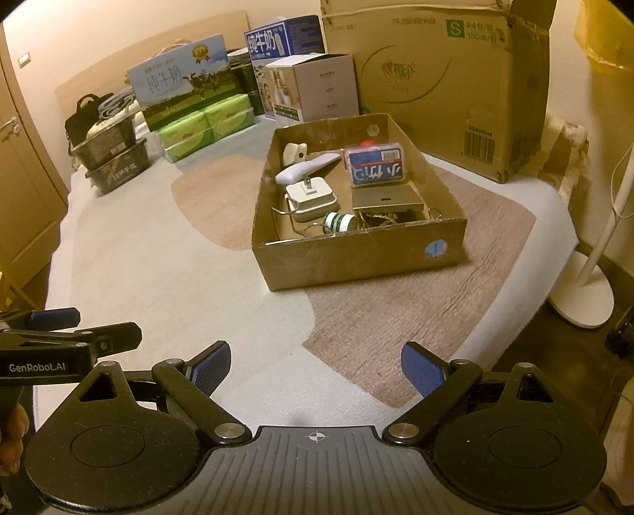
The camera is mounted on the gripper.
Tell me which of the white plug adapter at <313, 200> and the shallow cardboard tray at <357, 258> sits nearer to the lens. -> shallow cardboard tray
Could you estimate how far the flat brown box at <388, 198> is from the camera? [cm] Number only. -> 35.3
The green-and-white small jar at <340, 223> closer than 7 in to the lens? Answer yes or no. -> no
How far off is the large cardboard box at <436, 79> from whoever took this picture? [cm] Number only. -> 35.8
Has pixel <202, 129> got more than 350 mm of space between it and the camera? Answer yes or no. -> yes
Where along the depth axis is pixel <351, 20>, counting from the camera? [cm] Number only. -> 39.2
